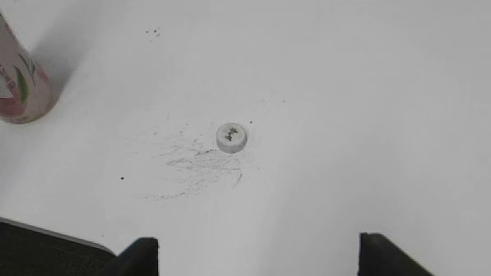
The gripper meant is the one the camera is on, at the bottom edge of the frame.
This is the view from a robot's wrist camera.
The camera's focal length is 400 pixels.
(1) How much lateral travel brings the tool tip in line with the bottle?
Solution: Left by 21.9 cm
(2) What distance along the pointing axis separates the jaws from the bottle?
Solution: 29.6 cm
